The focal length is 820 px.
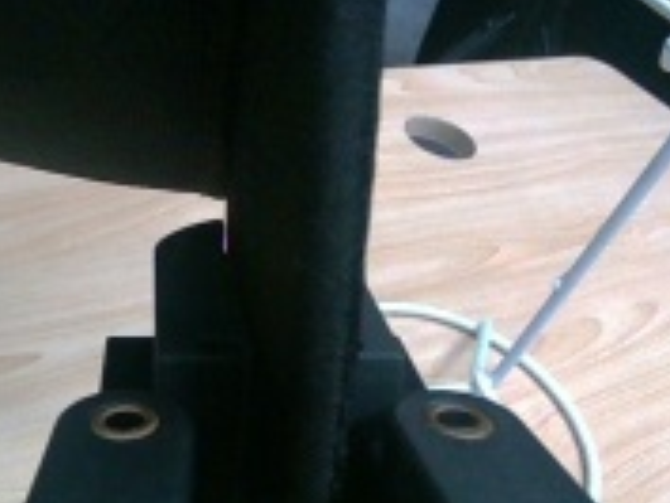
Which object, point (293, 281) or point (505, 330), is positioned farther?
point (505, 330)

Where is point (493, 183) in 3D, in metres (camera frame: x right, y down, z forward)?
(0.096, -0.043, 0.547)

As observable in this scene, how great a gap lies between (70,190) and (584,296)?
285mm

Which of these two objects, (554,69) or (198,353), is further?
(554,69)

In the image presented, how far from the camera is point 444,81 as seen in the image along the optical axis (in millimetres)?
639

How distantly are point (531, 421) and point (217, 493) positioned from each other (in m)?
0.332

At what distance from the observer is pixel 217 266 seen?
99 mm

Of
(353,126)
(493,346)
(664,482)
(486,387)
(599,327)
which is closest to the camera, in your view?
(353,126)

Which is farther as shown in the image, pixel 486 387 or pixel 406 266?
pixel 406 266

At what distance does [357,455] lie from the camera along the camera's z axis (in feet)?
0.271

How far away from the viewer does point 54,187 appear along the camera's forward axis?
407 mm

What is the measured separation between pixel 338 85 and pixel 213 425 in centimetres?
3.7

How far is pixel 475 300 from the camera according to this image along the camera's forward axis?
45.0 centimetres

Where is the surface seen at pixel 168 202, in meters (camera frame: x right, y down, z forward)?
(-0.088, -0.026, 0.427)

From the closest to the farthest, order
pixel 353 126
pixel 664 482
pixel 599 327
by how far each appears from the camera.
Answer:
pixel 353 126, pixel 664 482, pixel 599 327

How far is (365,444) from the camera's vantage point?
83 millimetres

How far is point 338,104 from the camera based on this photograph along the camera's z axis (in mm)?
65

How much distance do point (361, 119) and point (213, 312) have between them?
1.24 inches

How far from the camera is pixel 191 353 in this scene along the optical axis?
3.16 inches

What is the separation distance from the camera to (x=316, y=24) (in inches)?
2.47

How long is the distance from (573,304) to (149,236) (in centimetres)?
23.2

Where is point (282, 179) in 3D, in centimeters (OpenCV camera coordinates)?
(-0.5, -0.6, 7.1)

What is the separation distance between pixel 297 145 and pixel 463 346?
362 mm
